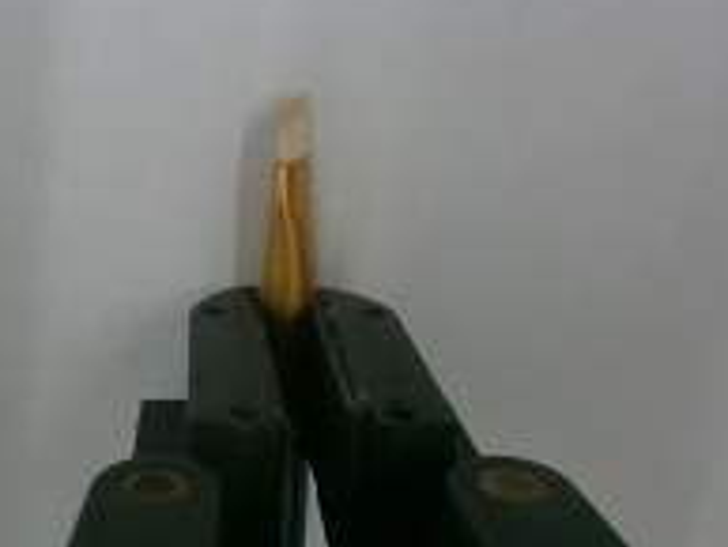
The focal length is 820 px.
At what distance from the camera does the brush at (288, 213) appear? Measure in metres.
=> 0.097 metres
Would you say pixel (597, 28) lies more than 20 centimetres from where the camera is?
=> no
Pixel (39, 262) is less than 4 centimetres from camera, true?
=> no
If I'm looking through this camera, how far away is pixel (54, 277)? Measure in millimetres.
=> 96 millimetres
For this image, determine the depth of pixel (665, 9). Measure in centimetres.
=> 10.1 centimetres
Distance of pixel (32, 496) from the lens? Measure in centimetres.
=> 10.4 centimetres
